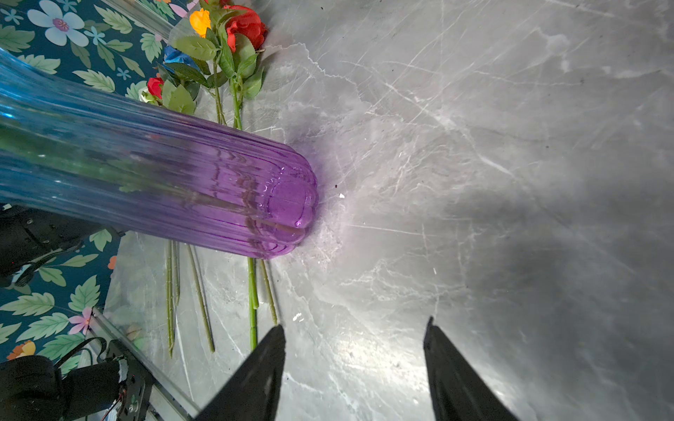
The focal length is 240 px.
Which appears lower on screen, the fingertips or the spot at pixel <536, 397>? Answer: In the image, the spot at pixel <536, 397> appears lower than the fingertips.
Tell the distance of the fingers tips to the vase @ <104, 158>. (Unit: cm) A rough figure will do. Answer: Looks like 17 cm.
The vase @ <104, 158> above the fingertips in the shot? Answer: Yes.
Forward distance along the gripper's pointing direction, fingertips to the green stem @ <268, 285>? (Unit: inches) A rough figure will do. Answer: 5 in more.
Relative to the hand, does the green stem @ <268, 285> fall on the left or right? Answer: left
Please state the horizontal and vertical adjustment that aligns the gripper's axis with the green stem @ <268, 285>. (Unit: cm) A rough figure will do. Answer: The gripper should go 9 cm left and 10 cm down.
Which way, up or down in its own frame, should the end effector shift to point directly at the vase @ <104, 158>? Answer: In the end effector's frame, pointing straight at the vase @ <104, 158> requires the gripper to move up.
